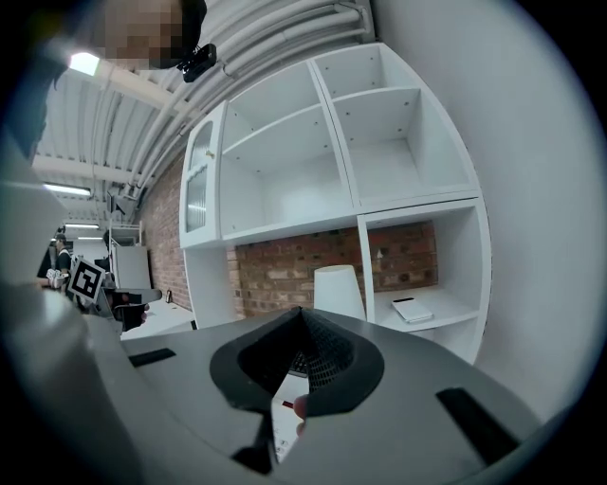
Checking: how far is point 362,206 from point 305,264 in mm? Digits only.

430

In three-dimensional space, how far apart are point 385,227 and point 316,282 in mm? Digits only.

364

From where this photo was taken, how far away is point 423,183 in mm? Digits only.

407

